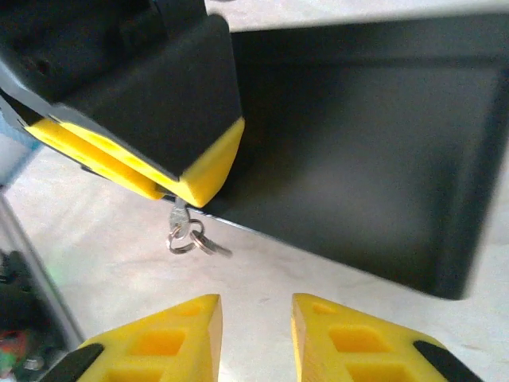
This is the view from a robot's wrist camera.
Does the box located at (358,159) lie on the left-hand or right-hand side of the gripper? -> right
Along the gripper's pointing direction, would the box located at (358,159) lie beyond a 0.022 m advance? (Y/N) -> Y
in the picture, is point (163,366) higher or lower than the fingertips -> lower
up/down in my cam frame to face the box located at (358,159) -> up
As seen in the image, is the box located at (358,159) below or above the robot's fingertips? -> above
